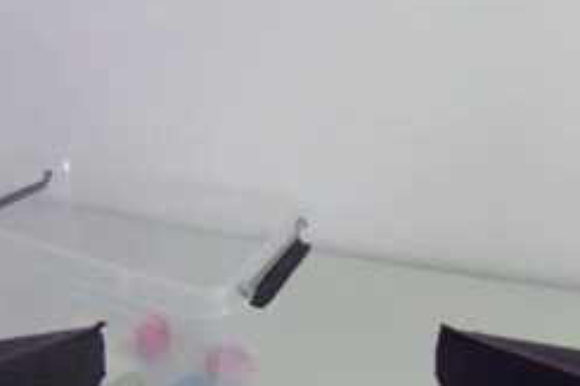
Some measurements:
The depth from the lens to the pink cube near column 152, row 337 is 34.7 cm.
